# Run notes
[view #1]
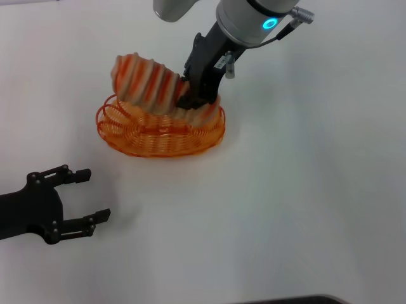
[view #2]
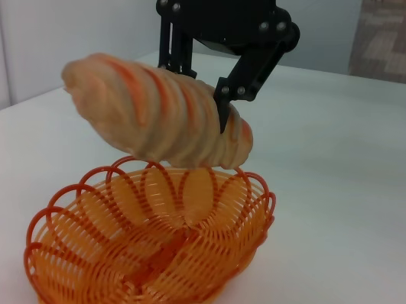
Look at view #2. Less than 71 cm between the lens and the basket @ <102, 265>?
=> Yes
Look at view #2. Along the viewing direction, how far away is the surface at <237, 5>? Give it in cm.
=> 22.9 cm
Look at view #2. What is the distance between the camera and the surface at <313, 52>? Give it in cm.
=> 90.9 cm
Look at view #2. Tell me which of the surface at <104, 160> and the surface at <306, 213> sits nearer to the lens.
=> The surface at <306, 213>
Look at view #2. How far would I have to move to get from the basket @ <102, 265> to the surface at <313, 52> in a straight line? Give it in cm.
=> 72.4 cm
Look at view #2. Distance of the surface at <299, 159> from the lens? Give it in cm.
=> 47.8 cm
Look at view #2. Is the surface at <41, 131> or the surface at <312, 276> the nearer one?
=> The surface at <312, 276>
